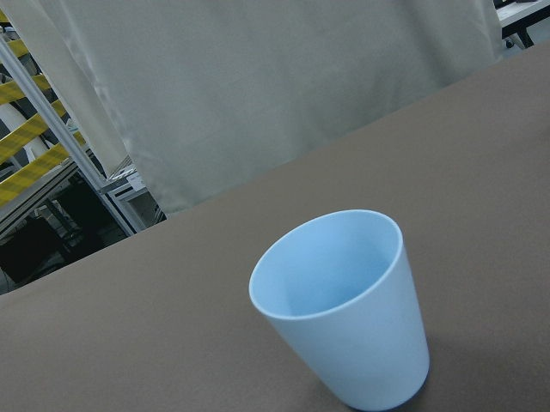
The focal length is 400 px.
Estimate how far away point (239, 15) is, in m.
1.012
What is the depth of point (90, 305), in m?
0.463
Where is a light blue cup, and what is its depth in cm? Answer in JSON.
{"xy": [333, 287], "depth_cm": 23.0}
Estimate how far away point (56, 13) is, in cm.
99.0
